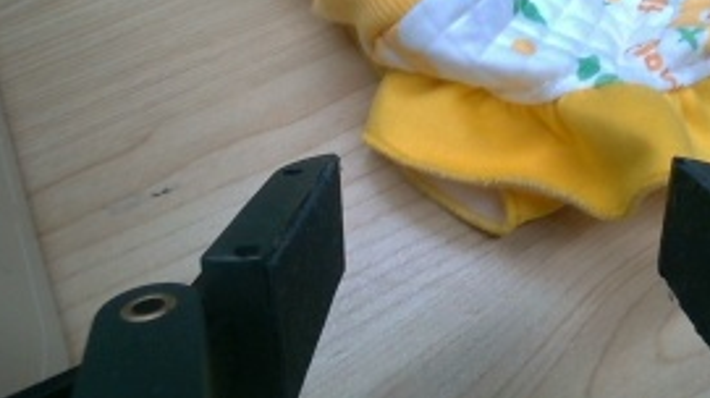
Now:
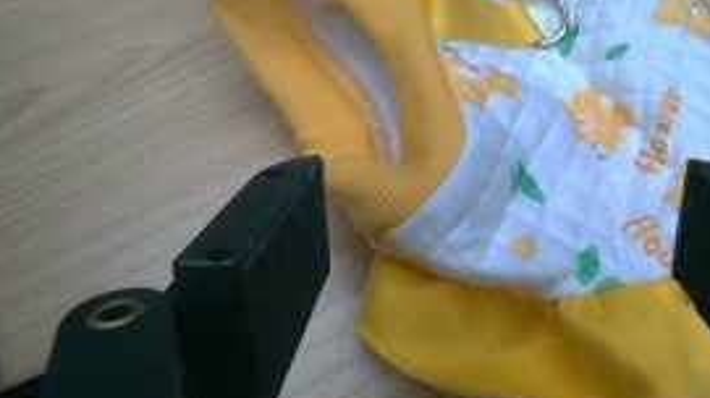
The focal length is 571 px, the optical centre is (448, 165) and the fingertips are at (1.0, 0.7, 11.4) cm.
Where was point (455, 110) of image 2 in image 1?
out of view
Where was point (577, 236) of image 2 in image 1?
[578, 49]
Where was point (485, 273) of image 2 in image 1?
[486, 64]
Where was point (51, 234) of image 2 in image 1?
[77, 75]
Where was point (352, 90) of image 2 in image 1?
out of view
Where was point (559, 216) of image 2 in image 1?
[560, 35]
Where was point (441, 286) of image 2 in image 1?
[445, 91]
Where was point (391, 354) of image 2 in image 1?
[393, 150]
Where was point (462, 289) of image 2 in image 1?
[465, 93]
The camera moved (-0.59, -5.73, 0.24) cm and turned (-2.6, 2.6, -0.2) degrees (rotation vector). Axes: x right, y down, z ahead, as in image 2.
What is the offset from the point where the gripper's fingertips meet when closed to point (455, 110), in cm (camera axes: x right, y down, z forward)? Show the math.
Match in image 1: out of view, so can't triangulate
Depth by eye ≈ 15.4 cm
Right of the camera = (x − centre x) × depth ÷ focal length = (455 − 448) × 15.4 ÷ 571 = 0.2 cm
Down from the camera = (y − centre y) × depth ÷ focal length = (110 − 165) × 15.4 ÷ 571 = -1.5 cm
Offset = (right, down, depth) − fingertips = (0.2, -1.5, 15.4) − (1.0, 0.7, 11.4) = (-0.8, -2.2, 4.0) cm
Would the fingertips close on that exact spot? no
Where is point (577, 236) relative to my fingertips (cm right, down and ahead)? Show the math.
Match in image 1: (578, 49)
Lens distortion: small
Corrected for the turn = (578, 49) rotated by (2.6, -2.6, 0.2) degrees = (553, 23)
Shift in y = 23 − 236 = -213 px
Pixels from centre = 23 − 165 = -142 px
Depth = (focal length × move down − pixels from centre × move ahead) ÷ shift = (571 × (-5.73) − (-142) × 0.24) ÷ (-213) = (-3271.83 − (-34.08)) ÷ (-213) = -3237.75 ÷ (-213) = 15.2 cm
Right of the camera = (x − centre x) × depth ÷ focal length = (577 − 448) × 15.2 ÷ 571 = 3.4 cm
Down from the camera = (y − centre y) × depth ÷ focal length = (236 − 165) × 15.2 ÷ 571 = 1.9 cm
Offset = (right, down, depth) − fingertips = (3.4, 1.9, 15.2) − (1.0, 0.7, 11.4) = (2.4, 1.2, 3.8) cm
Would the fingertips close on that exact spot? no
